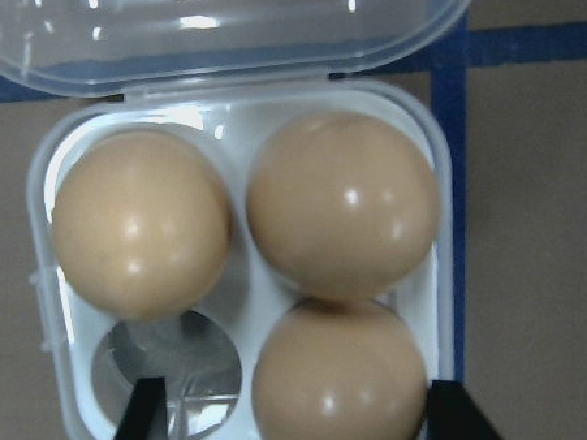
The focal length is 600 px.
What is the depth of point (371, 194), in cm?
11.9
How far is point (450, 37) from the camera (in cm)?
17.1
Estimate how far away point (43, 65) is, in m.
0.176
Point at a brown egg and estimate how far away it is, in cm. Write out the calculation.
Location: (340, 382)
Edge pixels: (252, 391), (424, 399)
Apparent span = sqrt((424 - 252)**2 + (399 - 391)**2) = 172 px
Real span ~ 4.0 cm
Distance = focal length * real span / apparent span = 600 * 4.0 / 172 = 14.0 cm
